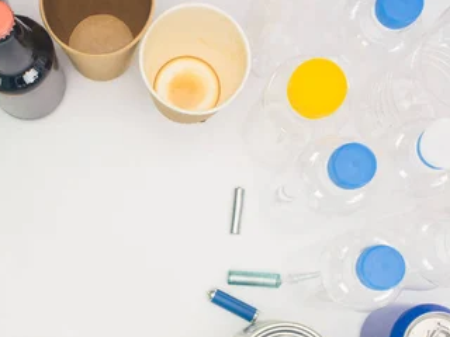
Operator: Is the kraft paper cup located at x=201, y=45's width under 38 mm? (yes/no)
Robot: no
